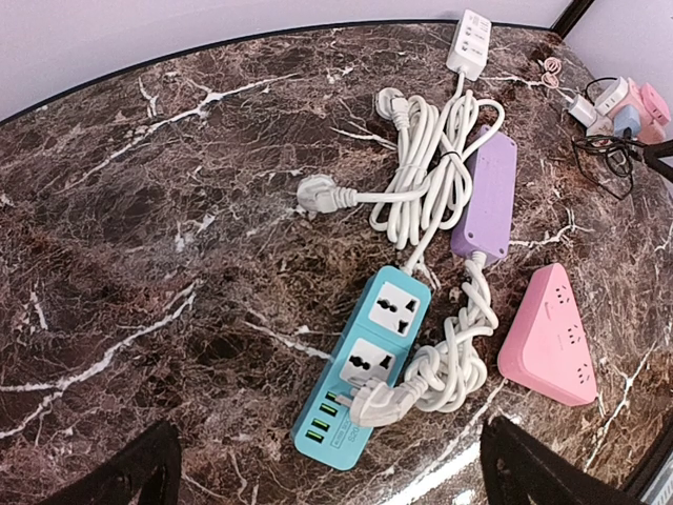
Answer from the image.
Question: If arms enter from the left and right edges of the photo and the nearer arm always does the grasp, should the right arm take the pink adapter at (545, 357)?
Answer: Yes

Question: If you ran np.fliplr on the photo, which side would the pink adapter appear on, left or right?
Answer: Left

